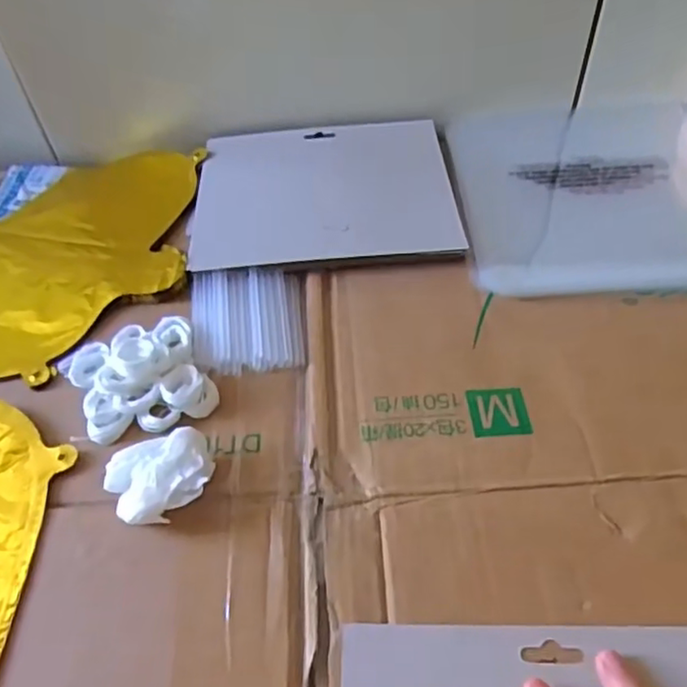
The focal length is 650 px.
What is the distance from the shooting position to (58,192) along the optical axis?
1.822 ft

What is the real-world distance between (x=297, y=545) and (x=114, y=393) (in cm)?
14.4

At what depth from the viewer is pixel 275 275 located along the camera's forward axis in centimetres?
45.9

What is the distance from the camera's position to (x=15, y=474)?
36.5cm

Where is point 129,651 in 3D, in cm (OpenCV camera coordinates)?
(-10.1, 14.6, 30.8)

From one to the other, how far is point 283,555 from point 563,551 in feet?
0.47

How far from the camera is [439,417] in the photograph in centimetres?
38.2

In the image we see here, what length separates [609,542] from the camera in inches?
13.04

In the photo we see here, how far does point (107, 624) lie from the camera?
1.031 feet

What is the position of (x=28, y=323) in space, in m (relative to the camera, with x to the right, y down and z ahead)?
(-0.215, -0.014, 0.444)

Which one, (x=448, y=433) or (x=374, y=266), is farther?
(x=374, y=266)

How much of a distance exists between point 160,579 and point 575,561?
8.20 inches

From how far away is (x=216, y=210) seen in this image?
49.9cm

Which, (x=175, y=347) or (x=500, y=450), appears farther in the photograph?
(x=175, y=347)

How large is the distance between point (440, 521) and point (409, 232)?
21.5cm

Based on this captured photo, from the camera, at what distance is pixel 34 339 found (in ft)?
1.42

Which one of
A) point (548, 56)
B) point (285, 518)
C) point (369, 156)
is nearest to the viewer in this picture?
point (285, 518)

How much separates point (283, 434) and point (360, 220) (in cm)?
17.9

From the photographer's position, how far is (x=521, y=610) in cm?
31.3

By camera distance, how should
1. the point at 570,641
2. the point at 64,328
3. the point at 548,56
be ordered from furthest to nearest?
the point at 548,56, the point at 64,328, the point at 570,641

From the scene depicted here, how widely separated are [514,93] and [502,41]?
0.189 feet

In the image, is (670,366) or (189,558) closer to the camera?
(189,558)

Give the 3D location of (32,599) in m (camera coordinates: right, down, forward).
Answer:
(-0.155, 0.128, 0.324)
